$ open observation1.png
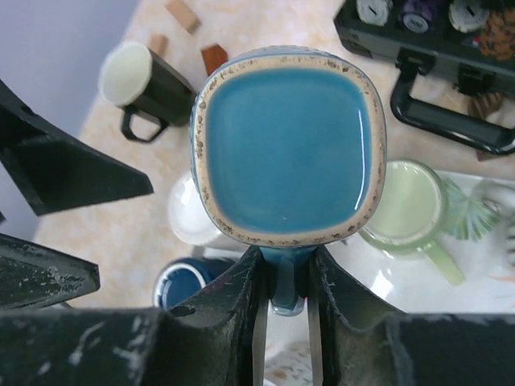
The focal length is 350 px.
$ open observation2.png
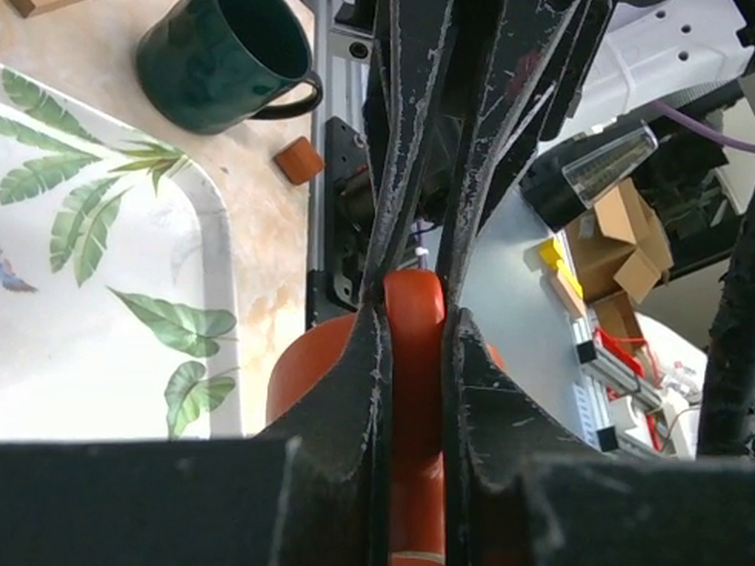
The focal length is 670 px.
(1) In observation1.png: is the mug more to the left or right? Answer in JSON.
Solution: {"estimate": "left"}
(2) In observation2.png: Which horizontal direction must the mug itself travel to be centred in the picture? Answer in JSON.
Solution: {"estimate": "right"}
